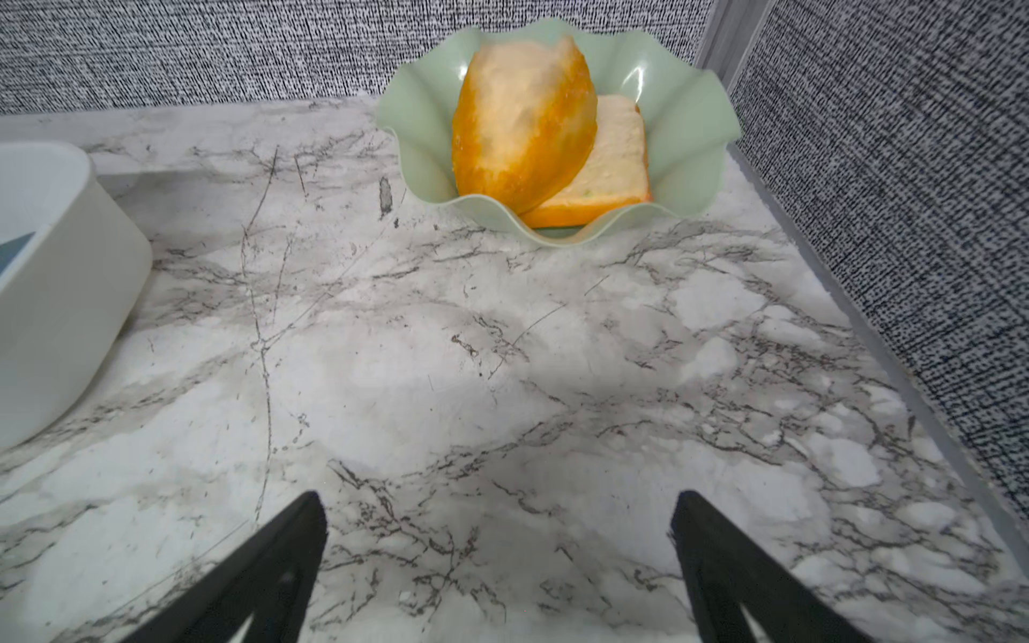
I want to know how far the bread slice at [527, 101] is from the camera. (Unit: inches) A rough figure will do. ~8 in.
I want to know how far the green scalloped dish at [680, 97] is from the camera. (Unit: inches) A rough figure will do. ~10 in.
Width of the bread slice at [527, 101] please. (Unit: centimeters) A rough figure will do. ~9 cm.
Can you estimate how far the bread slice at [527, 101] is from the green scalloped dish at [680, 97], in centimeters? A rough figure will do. ~12 cm.
